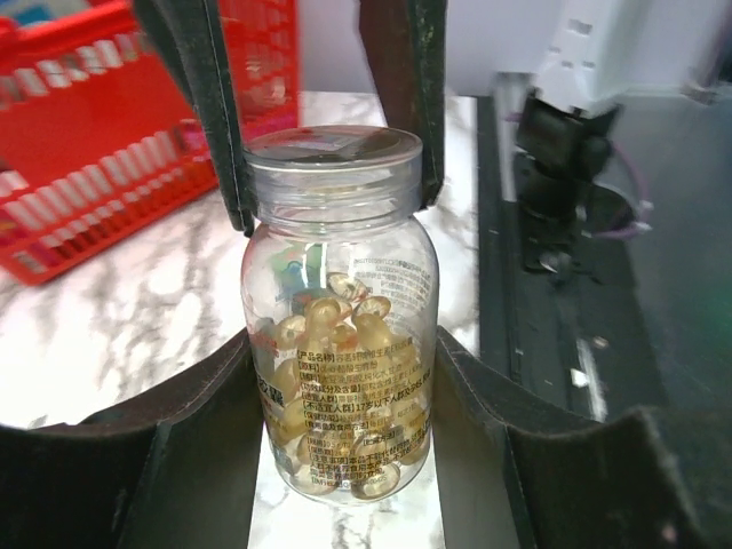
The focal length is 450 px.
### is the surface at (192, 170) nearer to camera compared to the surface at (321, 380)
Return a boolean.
false

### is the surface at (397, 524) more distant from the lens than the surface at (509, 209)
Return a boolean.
false

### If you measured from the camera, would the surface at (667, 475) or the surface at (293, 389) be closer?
surface at (667, 475)

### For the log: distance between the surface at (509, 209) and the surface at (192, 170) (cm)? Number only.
37.8

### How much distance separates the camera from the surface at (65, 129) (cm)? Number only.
39.7

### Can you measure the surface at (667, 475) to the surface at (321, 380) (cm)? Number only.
7.8

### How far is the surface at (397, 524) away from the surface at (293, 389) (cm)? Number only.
27.5

